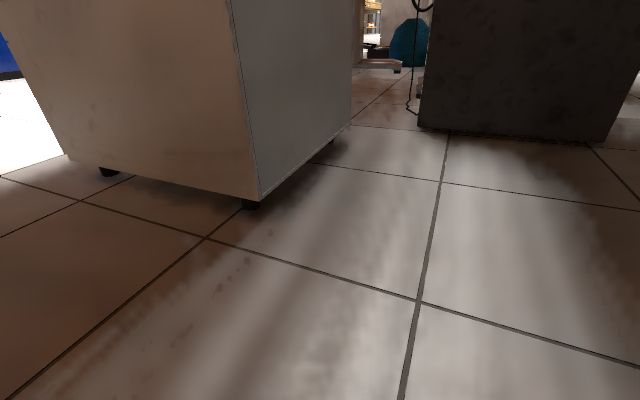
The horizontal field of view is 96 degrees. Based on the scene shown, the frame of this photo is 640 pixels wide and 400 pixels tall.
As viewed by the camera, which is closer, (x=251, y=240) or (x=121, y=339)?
(x=121, y=339)

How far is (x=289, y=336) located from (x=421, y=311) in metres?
0.138

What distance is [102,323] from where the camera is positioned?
0.304 metres

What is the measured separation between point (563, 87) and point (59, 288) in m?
0.976

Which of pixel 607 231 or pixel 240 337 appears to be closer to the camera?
pixel 240 337

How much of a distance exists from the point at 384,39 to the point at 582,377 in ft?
10.509

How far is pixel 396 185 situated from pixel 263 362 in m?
0.382

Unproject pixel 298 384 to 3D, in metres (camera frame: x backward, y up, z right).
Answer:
(-0.244, -0.156, -0.018)

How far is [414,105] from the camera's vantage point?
1065mm

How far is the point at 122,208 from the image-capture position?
503 millimetres

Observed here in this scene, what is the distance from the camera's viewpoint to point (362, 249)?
1.275 feet

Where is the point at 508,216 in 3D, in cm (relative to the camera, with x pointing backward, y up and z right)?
(-44.2, -2.5, 28.9)

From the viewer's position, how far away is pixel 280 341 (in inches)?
10.96

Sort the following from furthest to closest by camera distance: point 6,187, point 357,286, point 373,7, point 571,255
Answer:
1. point 373,7
2. point 6,187
3. point 571,255
4. point 357,286

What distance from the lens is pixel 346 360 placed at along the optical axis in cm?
26.0

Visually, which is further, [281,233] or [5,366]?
[281,233]

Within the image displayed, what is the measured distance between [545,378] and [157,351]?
1.130 feet

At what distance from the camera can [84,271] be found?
37.1 cm

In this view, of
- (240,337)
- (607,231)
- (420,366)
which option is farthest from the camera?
(607,231)

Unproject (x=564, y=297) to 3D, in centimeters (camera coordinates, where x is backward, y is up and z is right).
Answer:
(-31.1, -10.5, 26.3)

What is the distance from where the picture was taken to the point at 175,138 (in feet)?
1.422

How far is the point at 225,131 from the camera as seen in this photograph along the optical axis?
387 mm

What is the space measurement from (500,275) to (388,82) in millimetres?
1373
